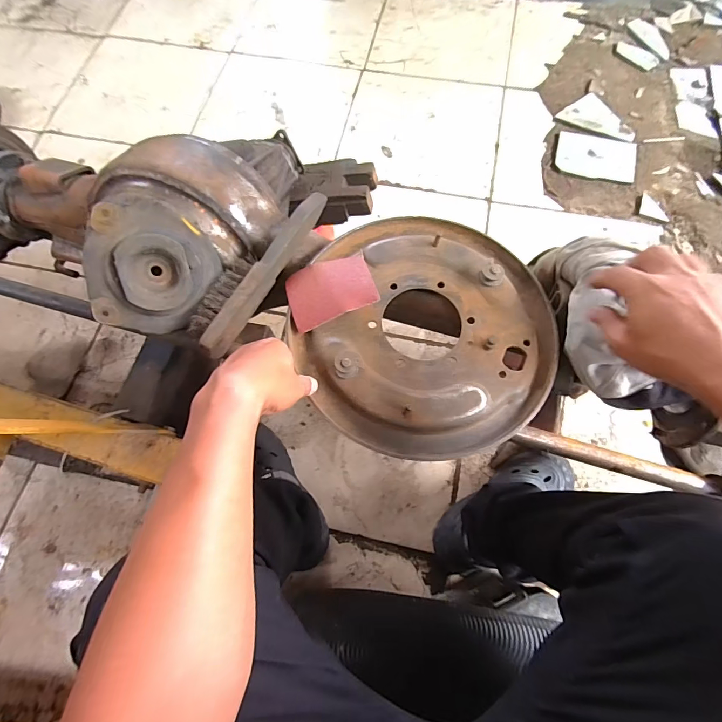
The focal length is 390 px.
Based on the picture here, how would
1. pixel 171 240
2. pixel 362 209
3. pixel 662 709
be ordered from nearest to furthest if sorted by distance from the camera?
1. pixel 662 709
2. pixel 171 240
3. pixel 362 209

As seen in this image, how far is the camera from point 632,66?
107.3 centimetres

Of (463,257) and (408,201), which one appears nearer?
(463,257)

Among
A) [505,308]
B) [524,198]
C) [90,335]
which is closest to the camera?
[505,308]

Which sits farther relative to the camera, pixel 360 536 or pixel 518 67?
pixel 518 67

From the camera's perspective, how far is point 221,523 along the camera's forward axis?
25.3 centimetres

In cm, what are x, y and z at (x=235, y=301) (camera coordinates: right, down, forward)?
(-14.1, -6.6, 43.2)

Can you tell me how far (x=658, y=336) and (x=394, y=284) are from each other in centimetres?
26.6

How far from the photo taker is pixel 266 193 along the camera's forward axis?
0.51m

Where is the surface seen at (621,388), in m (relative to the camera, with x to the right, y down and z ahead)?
(0.280, 0.030, 0.416)

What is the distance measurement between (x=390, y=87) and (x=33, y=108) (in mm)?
967

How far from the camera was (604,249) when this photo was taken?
1.400 ft

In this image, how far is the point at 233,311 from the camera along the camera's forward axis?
43.1 cm

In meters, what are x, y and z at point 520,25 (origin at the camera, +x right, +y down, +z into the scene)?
(0.463, -0.975, 1.124)

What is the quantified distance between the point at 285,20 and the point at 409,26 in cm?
38.1

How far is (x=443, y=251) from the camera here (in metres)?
0.48

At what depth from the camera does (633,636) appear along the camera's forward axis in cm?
28.4

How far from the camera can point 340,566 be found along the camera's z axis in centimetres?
67.8

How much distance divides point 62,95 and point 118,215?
1043 millimetres

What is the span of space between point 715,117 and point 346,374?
1.28m

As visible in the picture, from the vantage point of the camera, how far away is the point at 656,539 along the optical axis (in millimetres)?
307

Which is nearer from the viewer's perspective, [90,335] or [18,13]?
[90,335]

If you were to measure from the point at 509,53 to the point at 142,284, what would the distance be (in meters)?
1.22
